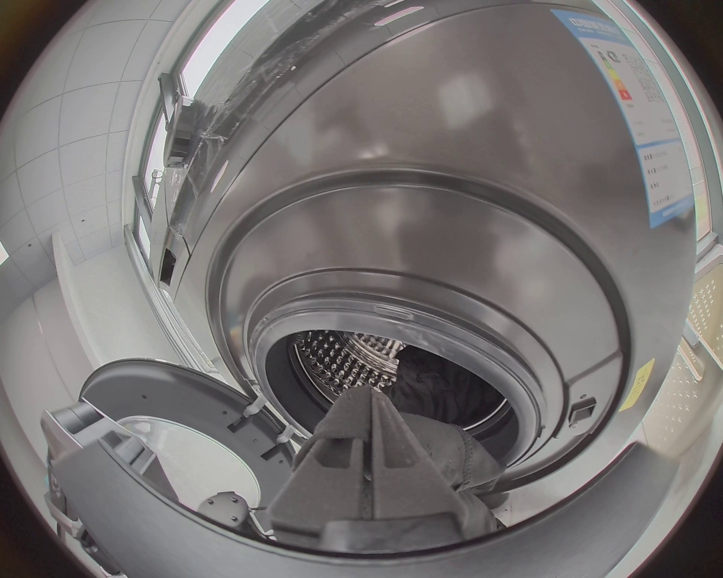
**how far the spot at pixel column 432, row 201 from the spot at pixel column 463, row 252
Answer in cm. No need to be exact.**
3

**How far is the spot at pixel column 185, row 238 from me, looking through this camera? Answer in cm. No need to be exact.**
15

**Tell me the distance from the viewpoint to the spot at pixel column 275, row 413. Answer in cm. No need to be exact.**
28

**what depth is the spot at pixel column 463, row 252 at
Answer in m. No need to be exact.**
0.08

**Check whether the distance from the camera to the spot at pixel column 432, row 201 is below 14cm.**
Yes.

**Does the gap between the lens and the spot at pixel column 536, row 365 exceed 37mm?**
Yes.

